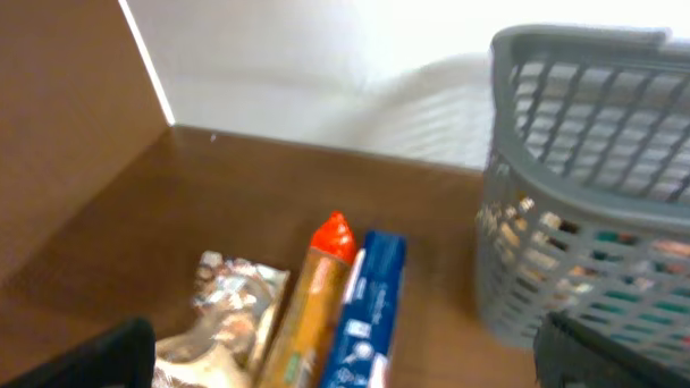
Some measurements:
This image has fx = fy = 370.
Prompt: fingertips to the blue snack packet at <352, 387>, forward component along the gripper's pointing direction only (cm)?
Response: The along-axis distance from the fingertips to the blue snack packet at <352, 387> works out to 15.7 cm.

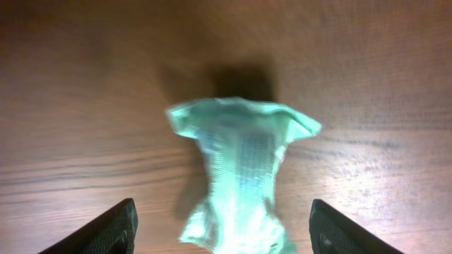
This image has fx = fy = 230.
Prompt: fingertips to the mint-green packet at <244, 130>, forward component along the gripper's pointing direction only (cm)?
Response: The along-axis distance from the fingertips to the mint-green packet at <244, 130> works out to 3.7 cm.

